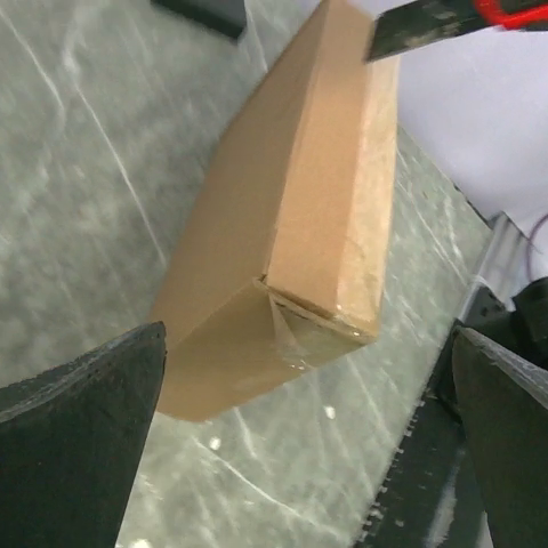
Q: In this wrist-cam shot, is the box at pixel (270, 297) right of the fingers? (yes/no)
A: No
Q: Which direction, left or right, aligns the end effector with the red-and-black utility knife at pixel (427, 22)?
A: right
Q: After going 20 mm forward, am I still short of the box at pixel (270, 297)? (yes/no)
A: Yes
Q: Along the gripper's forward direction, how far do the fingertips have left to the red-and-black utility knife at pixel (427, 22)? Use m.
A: 0.110
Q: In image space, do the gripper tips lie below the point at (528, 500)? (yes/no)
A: No
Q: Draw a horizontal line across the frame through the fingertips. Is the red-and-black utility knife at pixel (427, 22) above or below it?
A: Above
